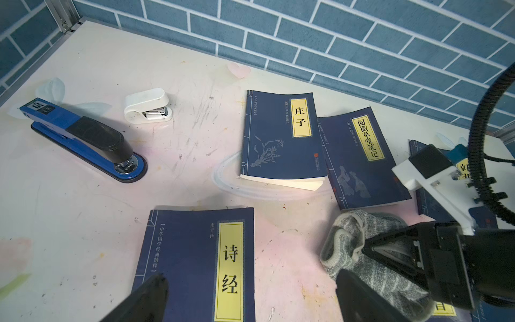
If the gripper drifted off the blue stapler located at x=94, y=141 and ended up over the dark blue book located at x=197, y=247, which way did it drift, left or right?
right
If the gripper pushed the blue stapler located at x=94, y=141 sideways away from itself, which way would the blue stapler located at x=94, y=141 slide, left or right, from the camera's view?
left
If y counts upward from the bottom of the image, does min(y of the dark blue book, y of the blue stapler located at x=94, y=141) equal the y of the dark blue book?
yes
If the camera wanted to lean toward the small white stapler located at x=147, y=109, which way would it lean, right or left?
left
